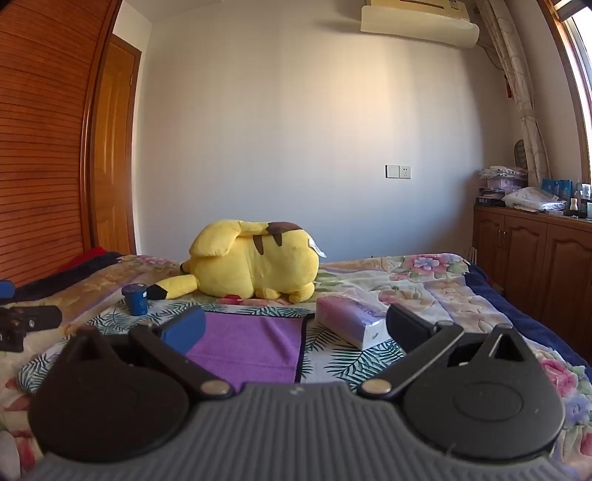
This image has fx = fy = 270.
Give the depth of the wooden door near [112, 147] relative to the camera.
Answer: The wooden door near [112, 147] is at a depth of 1.53 m.
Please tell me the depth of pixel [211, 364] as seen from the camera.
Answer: The range from the camera to pixel [211, 364] is 0.40 m.
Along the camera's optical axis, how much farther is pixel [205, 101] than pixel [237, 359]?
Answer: From the camera, pixel [205, 101] is more distant than pixel [237, 359] by 1.25 m.
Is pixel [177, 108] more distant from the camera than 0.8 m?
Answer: Yes.
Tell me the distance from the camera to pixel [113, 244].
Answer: Pixel [113, 244] has a depth from the camera of 1.60 m.
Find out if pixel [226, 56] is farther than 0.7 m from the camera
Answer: Yes.
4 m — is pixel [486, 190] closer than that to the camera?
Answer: Yes.
